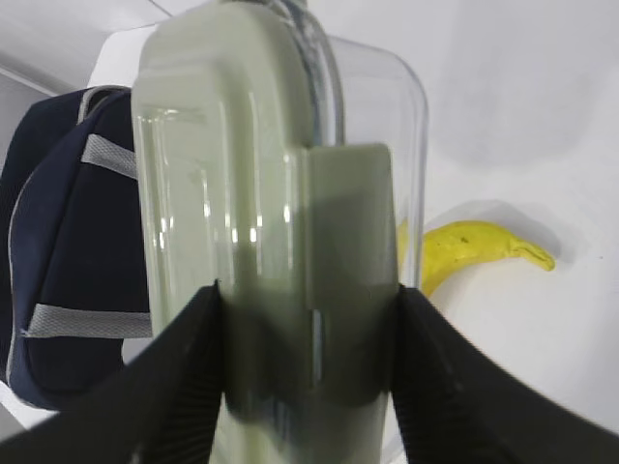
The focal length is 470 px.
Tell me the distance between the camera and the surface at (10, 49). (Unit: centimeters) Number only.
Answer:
117.5
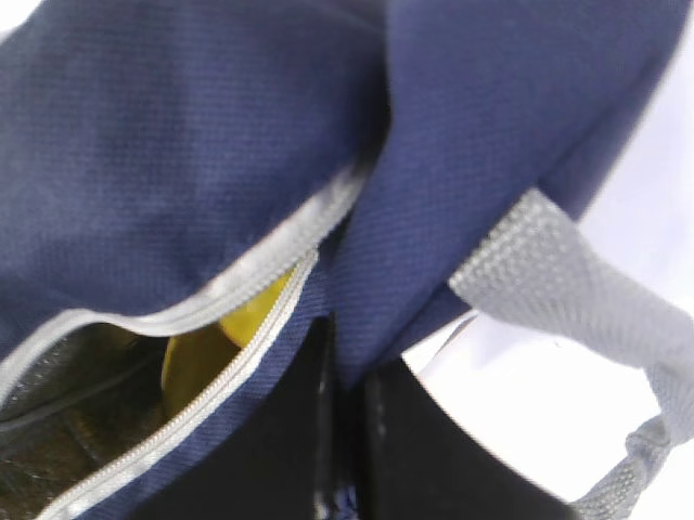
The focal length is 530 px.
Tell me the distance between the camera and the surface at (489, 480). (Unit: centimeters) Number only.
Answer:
6.3
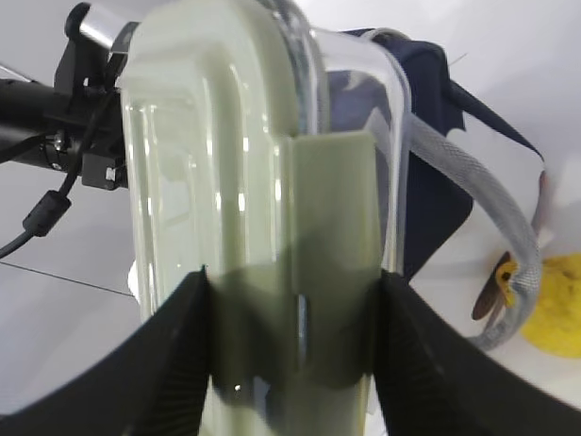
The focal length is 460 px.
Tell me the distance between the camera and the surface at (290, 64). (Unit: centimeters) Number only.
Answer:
9.3
